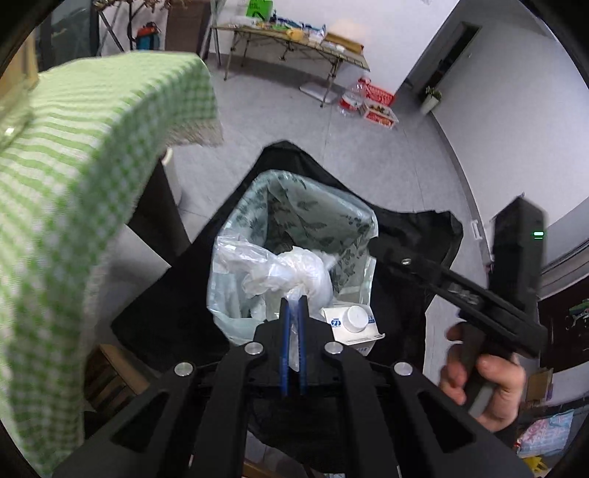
Depth reading at the bag-lined bin at pixel 331,217, in cm? Digits only.
=> 38
Which has the larger depth value, the carton at pixel 353,325 or point 329,382?
=> carton at pixel 353,325
How far is point 351,129 from me, looking through this camera, in cm? Digits only.
=> 149
Please report the distance between the lens and point 161,299. Give it in cm. Digits only.
=> 32
closest to cam between point 469,356 and point 239,221?
=> point 469,356
Going by depth from the camera, is point 298,167 the nearer one relative to point 368,184?
=> Yes
